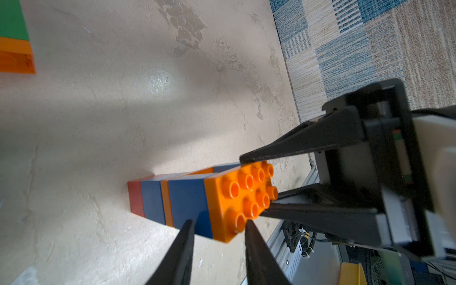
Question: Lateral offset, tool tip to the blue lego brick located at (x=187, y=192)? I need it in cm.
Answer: left: 2.1 cm

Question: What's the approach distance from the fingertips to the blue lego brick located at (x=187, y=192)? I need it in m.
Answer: ~0.013 m

